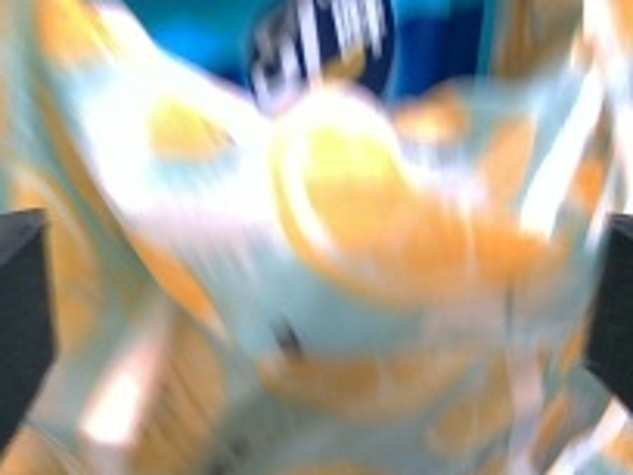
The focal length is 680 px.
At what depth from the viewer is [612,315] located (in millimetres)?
95

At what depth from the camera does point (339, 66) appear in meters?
0.210

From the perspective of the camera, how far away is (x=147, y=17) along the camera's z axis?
164mm

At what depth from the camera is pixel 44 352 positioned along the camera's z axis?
3.72 inches

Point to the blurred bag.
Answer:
(352, 234)

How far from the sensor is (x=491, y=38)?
0.252 metres

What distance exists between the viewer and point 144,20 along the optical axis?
0.538 feet

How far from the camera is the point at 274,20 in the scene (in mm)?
187

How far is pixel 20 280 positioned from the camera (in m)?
0.086
